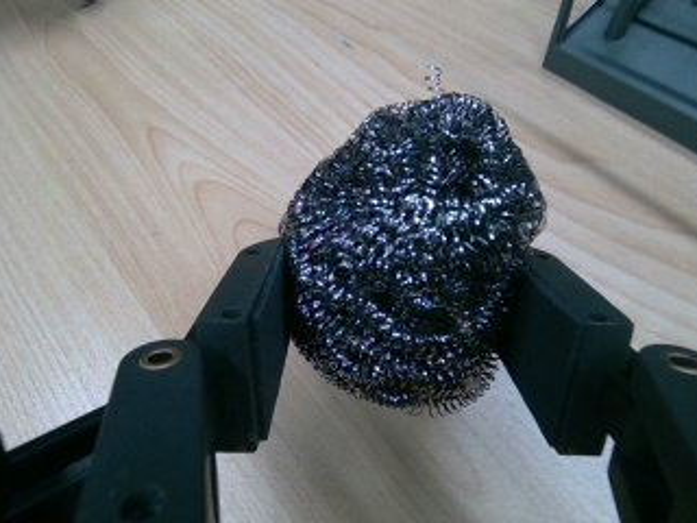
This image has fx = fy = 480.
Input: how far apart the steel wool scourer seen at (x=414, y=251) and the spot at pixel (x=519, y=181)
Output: 2.3 cm or so.
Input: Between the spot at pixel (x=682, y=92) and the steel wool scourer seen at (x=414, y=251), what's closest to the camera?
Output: Going with the steel wool scourer seen at (x=414, y=251).
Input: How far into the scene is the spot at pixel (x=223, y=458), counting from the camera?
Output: Somewhere near 14.0 cm.
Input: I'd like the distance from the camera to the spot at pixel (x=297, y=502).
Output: Approximately 13.2 cm.
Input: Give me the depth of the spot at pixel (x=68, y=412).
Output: Its depth is about 15.1 cm.
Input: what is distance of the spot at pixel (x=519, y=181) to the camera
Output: Around 8.0 cm.
